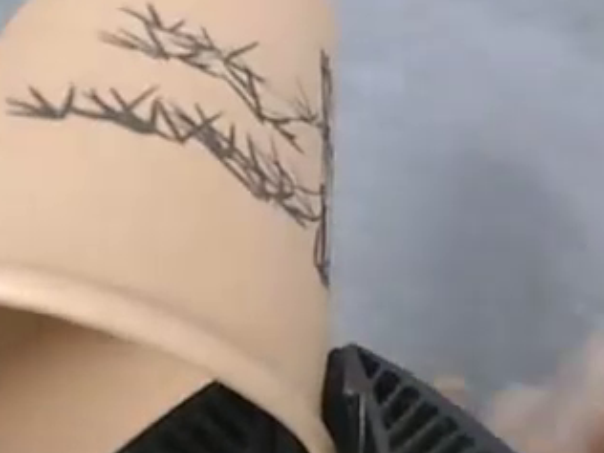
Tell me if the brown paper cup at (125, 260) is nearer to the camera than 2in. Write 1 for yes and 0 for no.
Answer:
0
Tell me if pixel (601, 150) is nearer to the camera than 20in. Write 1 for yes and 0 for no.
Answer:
1
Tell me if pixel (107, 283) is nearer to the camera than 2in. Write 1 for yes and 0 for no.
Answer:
0
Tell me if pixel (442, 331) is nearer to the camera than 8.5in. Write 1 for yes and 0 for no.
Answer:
0
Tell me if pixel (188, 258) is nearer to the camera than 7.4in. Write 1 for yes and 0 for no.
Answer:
1
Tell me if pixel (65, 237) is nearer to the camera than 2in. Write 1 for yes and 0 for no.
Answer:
0
